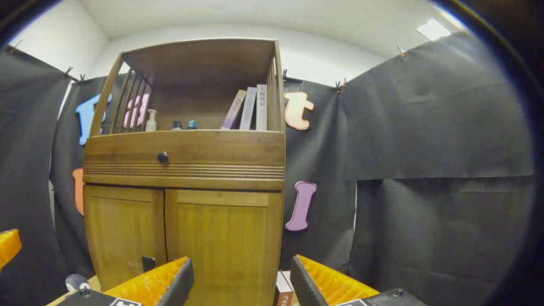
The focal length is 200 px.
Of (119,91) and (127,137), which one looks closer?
(127,137)

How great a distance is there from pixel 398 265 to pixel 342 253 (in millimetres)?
461

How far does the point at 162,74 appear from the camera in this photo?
70.7cm

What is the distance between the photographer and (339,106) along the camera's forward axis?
4.077 feet

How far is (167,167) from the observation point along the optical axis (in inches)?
15.56

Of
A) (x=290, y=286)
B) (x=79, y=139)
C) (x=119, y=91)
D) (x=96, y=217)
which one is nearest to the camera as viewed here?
(x=96, y=217)

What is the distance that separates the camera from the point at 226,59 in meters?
0.672

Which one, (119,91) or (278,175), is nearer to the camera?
(278,175)

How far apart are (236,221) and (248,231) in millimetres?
38

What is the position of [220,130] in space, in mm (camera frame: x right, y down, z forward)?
(-117, -60, 436)

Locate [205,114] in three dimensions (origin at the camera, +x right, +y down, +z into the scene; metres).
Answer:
(-0.289, -0.202, 0.824)

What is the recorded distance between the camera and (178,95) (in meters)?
0.820

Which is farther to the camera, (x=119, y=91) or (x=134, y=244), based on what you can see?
(x=119, y=91)

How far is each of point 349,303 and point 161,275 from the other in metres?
0.118

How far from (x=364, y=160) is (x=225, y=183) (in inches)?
33.14

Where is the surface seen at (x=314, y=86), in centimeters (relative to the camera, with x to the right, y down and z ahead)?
(29.2, -51.0, 123.0)

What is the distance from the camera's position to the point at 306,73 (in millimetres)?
1246

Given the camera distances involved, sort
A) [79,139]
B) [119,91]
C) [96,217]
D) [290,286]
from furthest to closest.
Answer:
1. [119,91]
2. [79,139]
3. [290,286]
4. [96,217]

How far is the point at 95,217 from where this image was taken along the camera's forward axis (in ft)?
1.095

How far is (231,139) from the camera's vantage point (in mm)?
435

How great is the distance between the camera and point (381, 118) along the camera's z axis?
0.901m

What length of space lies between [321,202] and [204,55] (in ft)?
3.267

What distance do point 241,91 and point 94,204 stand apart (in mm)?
658
